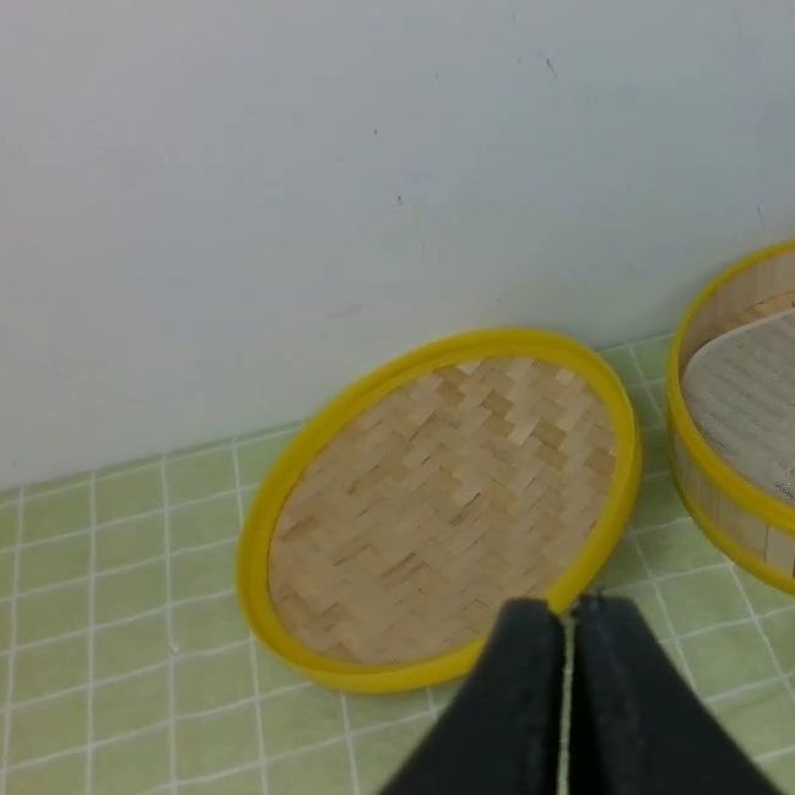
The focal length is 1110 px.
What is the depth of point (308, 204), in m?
0.65
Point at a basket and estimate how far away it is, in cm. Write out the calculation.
Location: (448, 492)
Endpoints: (254, 629), (624, 389)
Apparent span = √((624 − 254)² + (629 − 389)²) = 441 px
True span ≈ 25.3 cm
Depth = focal length × true span / apparent span = 1110 × 25.3 / 441 = 63.7 cm
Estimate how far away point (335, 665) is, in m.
0.60
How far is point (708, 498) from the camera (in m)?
0.64
